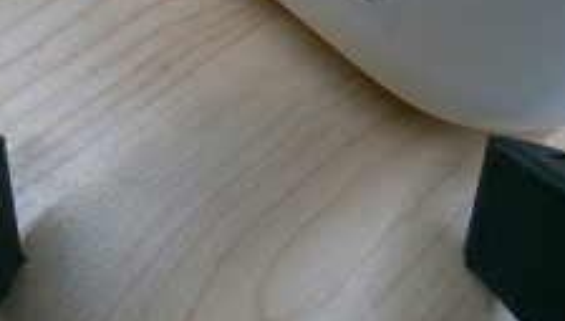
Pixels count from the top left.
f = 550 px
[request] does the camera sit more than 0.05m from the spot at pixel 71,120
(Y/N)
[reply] Y.
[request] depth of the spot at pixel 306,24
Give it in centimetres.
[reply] 12.1cm.
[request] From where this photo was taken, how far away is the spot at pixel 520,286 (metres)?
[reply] 0.092m.
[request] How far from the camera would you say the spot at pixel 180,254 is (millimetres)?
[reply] 109mm.
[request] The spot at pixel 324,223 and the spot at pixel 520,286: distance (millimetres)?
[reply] 39mm.
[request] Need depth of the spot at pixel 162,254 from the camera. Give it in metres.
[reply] 0.108m.
